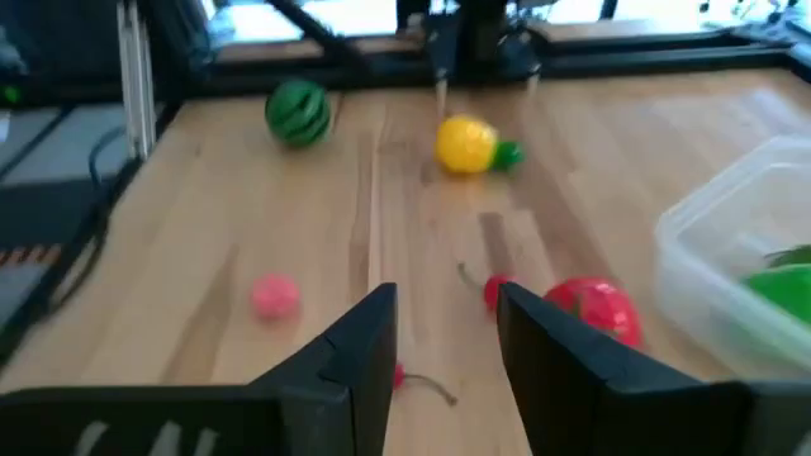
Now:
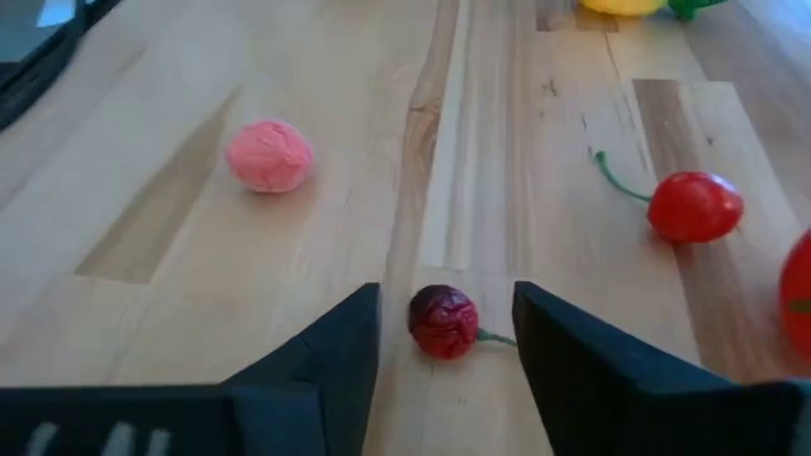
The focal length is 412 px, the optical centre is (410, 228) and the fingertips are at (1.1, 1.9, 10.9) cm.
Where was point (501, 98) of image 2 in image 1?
[403, 233]
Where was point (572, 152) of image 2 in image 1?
[445, 264]
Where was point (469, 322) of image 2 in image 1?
[398, 370]
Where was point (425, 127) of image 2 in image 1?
[361, 258]
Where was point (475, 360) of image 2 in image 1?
[406, 391]
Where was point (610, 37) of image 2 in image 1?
[466, 185]
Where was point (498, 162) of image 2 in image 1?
[405, 276]
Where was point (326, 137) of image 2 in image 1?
[301, 275]
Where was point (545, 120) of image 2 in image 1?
[430, 245]
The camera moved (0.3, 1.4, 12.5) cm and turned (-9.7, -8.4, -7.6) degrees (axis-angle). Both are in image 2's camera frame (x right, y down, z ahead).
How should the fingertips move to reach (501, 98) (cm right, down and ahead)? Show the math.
Same point in image 1: (403, 233)
Lens distortion: small
Without the rotation = (403, 233) rotated by (9.7, 8.4, 7.6) degrees = (468, 166)
Shift in y = 166 − 98 = 68 px
Pixels from centre = 166 − 228 = -62 px
Depth = (focal length × move down − pixels from centre × move ahead) ÷ shift = (412 × 1.4 − (-62) × 12.5) ÷ 68 = (576.8 − (-775)) ÷ 68 = 1351.8 ÷ 68 = 19.9 cm
Right of the camera = (x − centre x) × depth ÷ focal length = (501 − 410) × 19.9 ÷ 412 = 4.4 cm
Down from the camera = (y − centre y) × depth ÷ focal length = (98 − 228) × 19.9 ÷ 412 = -6.3 cm
Offset = (right, down, depth) − fingertips = (4.4, -6.3, 19.9) − (1.1, 1.9, 10.9) = (3.3, -8.2, 9.0) cm
Between the fingers? no
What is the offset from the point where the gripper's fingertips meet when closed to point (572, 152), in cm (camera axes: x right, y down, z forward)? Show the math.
Same point in image 1: (445, 264)
Lens distortion: small
Without the rotation = (445, 264) rotated by (9.7, 8.4, 7.6) degrees = (506, 203)
Shift in x = 506 − 572 = -66 px
Pixels from centre = 506 − 410 = 96 px
Depth = (focal length × move right − pixels from centre × move ahead) ÷ shift = (412 × 0.3 − 96 × 12.5) ÷ (-66) = (123.6 − 1200) ÷ (-66) = -1076.4 ÷ (-66) = 16.3 cm
Right of the camera = (x − centre x) × depth ÷ focal length = (572 − 410) × 16.3 ÷ 412 = 6.4 cm
Down from the camera = (y − centre y) × depth ÷ focal length = (152 − 228) × 16.3 ÷ 412 = -3.0 cm
Offset = (right, down, depth) − fingertips = (6.4, -3.0, 16.3) − (1.1, 1.9, 10.9) = (5.3, -4.9, 5.4) cm
Between the fingers? no
